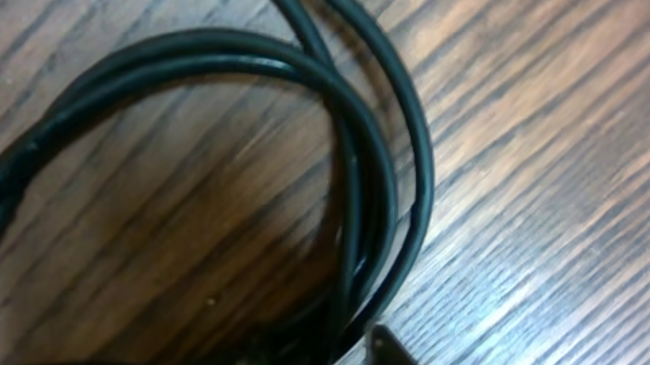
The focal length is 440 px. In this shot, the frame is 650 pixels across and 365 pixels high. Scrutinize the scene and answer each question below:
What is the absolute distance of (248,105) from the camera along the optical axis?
0.092 metres

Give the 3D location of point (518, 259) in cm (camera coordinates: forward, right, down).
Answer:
(10.7, 4.8, 1.9)

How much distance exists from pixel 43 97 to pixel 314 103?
5.4 centimetres

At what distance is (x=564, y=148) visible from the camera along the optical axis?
0.340 ft

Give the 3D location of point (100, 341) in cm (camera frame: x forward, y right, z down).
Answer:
(9.5, -5.0, 3.5)

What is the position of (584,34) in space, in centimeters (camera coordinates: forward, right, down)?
(10.0, 5.9, -3.4)

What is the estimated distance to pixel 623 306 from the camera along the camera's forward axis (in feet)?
0.371

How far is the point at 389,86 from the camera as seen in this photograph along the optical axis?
95mm

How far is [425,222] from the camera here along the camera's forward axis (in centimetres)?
10.0

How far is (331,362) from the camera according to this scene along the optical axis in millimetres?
103

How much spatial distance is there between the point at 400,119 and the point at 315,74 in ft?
0.071

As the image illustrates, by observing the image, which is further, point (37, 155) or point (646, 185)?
point (646, 185)

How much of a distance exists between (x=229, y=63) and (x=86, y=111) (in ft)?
0.097

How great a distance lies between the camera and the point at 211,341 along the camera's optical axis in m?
0.099

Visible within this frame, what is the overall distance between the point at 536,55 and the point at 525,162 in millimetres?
24

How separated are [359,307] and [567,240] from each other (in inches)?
2.13

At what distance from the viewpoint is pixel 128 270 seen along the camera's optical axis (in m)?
0.094

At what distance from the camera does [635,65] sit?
10.3 centimetres
